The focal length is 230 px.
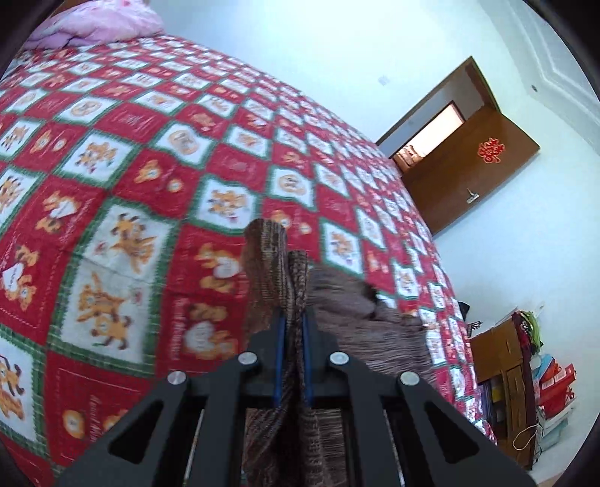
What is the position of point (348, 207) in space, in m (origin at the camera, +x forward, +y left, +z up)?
(0.460, -0.114, 0.099)

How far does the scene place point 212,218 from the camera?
0.843ft

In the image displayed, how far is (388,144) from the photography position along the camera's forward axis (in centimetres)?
363.0

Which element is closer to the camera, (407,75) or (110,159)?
(110,159)

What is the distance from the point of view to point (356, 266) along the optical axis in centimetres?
37.1

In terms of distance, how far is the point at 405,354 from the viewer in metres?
0.304

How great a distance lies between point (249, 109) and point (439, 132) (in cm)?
417.7

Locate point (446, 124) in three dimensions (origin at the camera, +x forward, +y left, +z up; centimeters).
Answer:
(295.0, -275.1, 236.6)

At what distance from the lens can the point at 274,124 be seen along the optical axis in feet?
1.622

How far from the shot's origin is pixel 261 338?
0.304 feet

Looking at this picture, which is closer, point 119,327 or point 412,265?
point 119,327

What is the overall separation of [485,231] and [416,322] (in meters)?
2.123

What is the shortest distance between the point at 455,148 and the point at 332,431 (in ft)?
9.654

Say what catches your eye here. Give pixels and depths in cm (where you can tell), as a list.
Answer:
- open brown door (484, 176): 163.7 cm
- red paper-cut ornament (489, 150)
- patterned bedspread (158, 124): 26.4 cm

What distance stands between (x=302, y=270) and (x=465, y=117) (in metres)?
5.097

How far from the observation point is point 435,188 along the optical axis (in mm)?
2177

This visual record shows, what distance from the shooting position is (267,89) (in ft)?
2.139
